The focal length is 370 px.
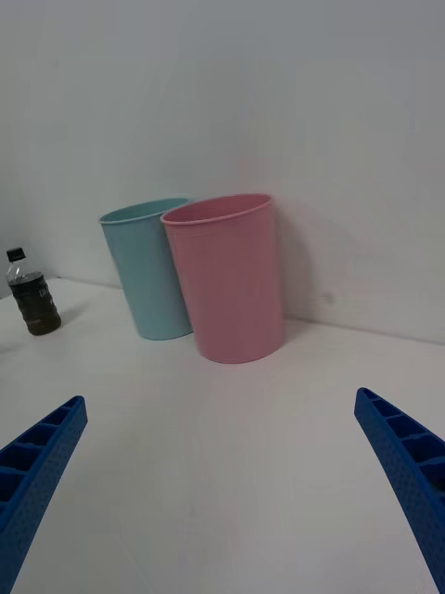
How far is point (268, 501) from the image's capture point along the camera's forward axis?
0.33m

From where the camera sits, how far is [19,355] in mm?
701

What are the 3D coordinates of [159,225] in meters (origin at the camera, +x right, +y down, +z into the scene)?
(-0.090, -0.114, 0.559)

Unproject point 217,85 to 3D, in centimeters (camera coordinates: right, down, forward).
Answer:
(-0.2, -31.5, 53.2)

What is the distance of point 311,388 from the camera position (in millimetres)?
465

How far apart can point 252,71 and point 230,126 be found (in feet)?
0.27

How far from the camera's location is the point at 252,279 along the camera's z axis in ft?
1.62

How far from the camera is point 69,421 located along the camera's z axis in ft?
0.43

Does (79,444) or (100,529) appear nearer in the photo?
(100,529)

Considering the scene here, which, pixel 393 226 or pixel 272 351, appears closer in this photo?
pixel 393 226

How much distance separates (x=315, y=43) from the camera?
43.5 cm

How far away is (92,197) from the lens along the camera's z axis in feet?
2.70

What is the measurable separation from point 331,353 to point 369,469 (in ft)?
0.67

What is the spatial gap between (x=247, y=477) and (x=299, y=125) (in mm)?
439

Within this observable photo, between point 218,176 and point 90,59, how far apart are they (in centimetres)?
33.2

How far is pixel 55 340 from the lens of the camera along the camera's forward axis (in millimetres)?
736

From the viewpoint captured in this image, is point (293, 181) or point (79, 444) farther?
point (293, 181)

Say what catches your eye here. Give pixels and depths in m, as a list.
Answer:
- bins [143, 270]: 0.588 m
- bottle [28, 290]: 0.740 m
